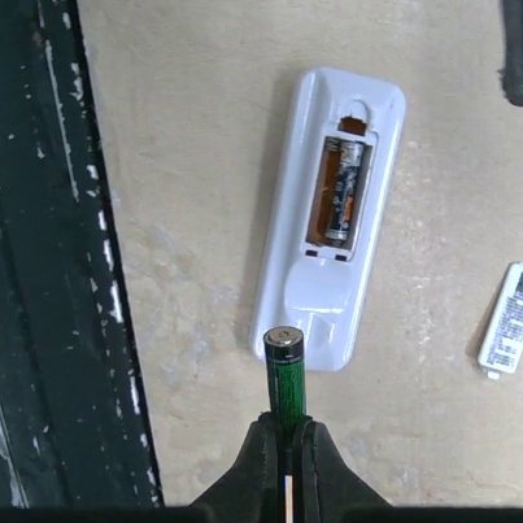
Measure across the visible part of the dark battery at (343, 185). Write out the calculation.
True size ≈ 4.3 cm
Edges: (343, 242), (344, 140)
Size in pixels = √((344 - 343)² + (242 - 140)²) = 102 px
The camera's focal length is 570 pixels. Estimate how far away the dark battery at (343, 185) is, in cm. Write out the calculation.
Depth = focal length × true size / size in pixels = 570 × 4.3 / 102 = 24.0 cm
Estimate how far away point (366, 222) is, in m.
0.25
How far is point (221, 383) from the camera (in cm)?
27.6
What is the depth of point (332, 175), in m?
0.24
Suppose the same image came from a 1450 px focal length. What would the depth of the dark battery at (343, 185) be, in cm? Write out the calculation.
Depth = focal length × true size / size in pixels = 1450 × 4.3 / 102 = 61.1 cm
